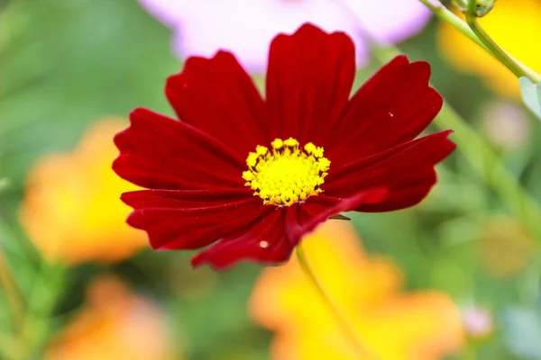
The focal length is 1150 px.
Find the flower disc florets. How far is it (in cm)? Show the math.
Location: (286, 171)
Edges: (242, 176), (329, 166)
Apparent size = sqrt((329 - 242)^2 + (176 - 166)^2) = 88 px
True size: about 1.6 cm
Depth = focal length * true size / apparent size = 1150 * 1.6 / 88 = 20.9 cm
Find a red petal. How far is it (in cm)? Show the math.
Location: (190, 216)
Edges: (129, 218), (261, 211)
Apparent size = sqrt((261 - 129)^2 + (218 - 211)^2) = 132 px
True size: about 2.2 cm
Depth = focal length * true size / apparent size = 1150 * 2.2 / 132 = 19.2 cm
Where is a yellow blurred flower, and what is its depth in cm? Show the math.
Location: (80, 202)
Edges: (75, 263), (91, 126)
Apparent size = sqrt((91 - 75)^2 + (263 - 126)^2) = 138 px
True size: about 3.8 cm
Depth = focal length * true size / apparent size = 1150 * 3.8 / 138 = 31.7 cm
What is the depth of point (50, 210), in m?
0.313
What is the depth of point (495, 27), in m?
0.361
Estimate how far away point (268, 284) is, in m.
0.314
